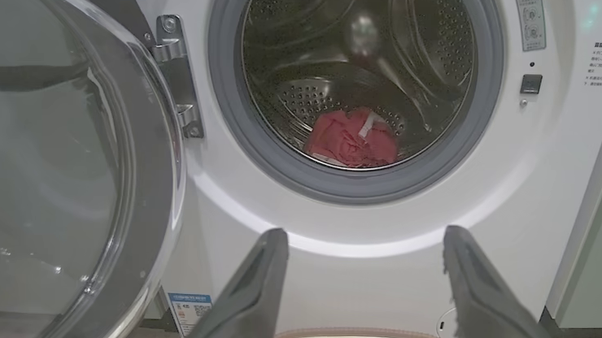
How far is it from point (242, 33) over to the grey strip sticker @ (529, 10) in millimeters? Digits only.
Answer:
307
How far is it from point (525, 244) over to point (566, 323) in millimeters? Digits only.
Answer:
206
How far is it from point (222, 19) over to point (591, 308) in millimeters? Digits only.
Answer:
667
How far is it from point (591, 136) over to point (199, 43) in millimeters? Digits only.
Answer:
459
